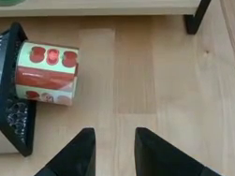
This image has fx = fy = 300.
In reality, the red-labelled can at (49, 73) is 2 in wide.
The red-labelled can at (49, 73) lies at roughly 12 in from the camera.
